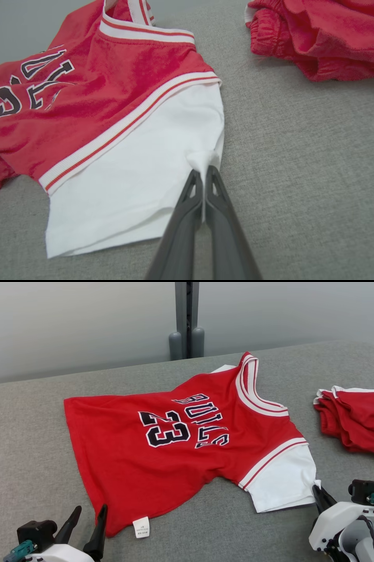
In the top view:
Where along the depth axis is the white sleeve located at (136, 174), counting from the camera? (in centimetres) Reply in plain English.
Maybe 12.8 centimetres.

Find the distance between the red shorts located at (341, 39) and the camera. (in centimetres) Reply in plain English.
Roughly 10.4 centimetres.

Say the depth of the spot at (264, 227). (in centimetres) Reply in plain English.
It's roughly 9.5 centimetres from the lens.

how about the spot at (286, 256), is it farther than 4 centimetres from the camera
Yes

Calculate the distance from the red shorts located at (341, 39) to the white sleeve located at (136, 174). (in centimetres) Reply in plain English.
Close to 14.7 centimetres.

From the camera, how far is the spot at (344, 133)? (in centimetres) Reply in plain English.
That's 11.2 centimetres.

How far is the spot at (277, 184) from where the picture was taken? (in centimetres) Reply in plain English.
Looks like 10.5 centimetres.

